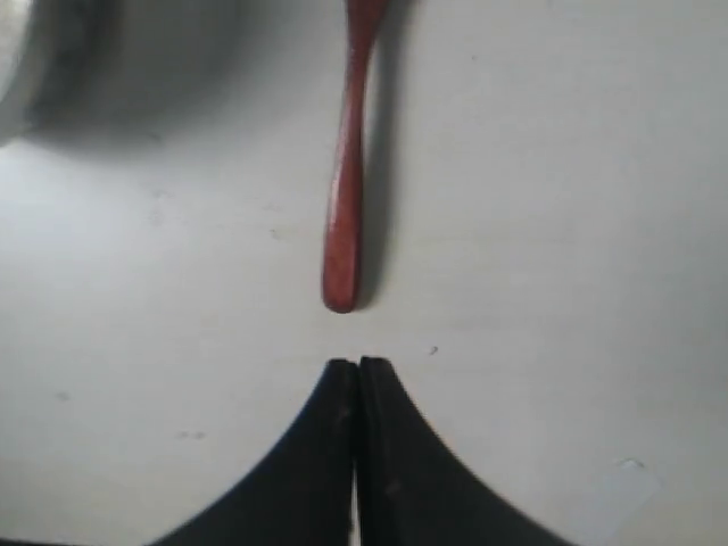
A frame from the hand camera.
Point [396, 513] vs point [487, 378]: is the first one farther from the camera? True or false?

False

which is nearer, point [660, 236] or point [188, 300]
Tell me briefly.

Looks like point [660, 236].

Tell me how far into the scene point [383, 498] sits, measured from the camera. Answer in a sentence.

It's 2.7 inches away.

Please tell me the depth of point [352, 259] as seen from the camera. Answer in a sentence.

It's about 8.5 inches away.

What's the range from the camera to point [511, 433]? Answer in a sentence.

I'd estimate 8.9 inches.

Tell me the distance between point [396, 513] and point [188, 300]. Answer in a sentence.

It comes to 7.7 inches.

